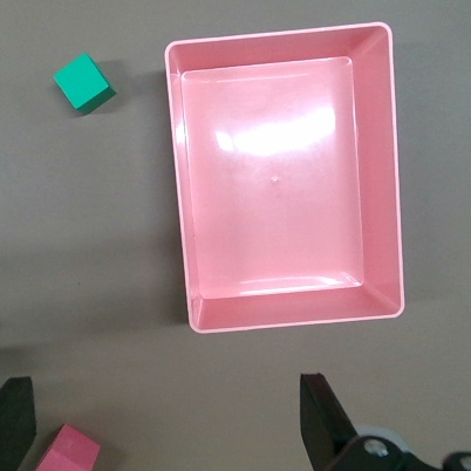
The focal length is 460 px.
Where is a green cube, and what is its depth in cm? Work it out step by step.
Position in the image: (81, 80)
Edges: (69, 64), (98, 105)
Apparent size = √((98 - 69)² + (105 - 64)²) = 50 px
Actual size ≈ 5.7 cm
Depth = focal length × actual size / apparent size = 460 × 5.7 / 50 = 52.4 cm
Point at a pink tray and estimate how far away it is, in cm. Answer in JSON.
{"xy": [284, 115], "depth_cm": 57.3}
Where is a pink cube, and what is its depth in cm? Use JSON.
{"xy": [68, 462], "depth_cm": 57.3}
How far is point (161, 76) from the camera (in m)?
0.57
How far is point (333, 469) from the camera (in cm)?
9.8
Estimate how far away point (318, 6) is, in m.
0.56
